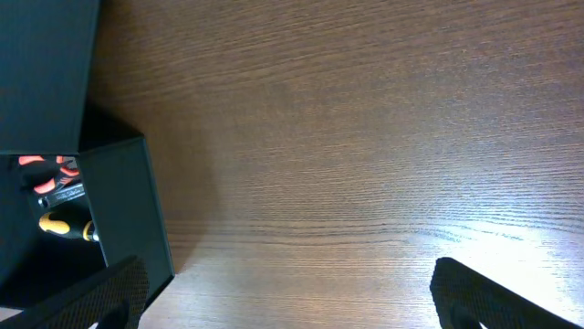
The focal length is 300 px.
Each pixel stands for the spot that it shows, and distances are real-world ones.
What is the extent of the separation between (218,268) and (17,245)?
0.253 metres

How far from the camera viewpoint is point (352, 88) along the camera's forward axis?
25.4cm

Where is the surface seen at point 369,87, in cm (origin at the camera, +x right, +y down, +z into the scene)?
(6.8, -6.5, 25.1)

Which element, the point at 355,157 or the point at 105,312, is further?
the point at 355,157

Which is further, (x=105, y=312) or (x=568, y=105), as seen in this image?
(x=568, y=105)

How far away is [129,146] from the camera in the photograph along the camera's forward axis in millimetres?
293

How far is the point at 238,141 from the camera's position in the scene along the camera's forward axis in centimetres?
29.3

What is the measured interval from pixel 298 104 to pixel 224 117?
7.4 centimetres

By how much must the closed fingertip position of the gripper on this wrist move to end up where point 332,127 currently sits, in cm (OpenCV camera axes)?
(3.9, -6.7, 17.3)

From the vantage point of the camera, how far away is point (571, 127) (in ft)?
0.744

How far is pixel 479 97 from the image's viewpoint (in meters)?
0.235

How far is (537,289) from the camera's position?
0.885 feet

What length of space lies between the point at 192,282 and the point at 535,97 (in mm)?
392

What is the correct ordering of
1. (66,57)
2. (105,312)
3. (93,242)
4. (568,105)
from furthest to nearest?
(93,242)
(66,57)
(568,105)
(105,312)

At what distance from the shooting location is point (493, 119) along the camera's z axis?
0.777ft

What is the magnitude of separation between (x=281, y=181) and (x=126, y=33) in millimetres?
209

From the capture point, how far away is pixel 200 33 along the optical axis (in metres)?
0.269

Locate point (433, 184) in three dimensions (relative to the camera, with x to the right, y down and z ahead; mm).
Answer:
(129, 18, 263)

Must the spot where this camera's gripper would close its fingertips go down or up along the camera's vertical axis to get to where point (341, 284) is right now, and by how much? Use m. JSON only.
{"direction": "down", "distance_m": 0.095}

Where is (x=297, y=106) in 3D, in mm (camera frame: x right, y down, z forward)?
(8, -52, 269)

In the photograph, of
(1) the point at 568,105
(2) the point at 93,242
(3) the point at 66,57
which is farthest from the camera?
(2) the point at 93,242

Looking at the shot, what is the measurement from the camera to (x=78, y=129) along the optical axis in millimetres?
239

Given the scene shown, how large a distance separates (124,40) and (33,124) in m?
0.111

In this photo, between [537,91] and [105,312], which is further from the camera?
[537,91]

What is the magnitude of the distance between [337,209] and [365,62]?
13.8 cm

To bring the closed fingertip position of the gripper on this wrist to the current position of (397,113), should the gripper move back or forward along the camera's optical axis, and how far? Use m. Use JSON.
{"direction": "forward", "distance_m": 0.157}

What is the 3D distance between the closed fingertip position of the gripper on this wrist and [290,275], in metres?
0.249
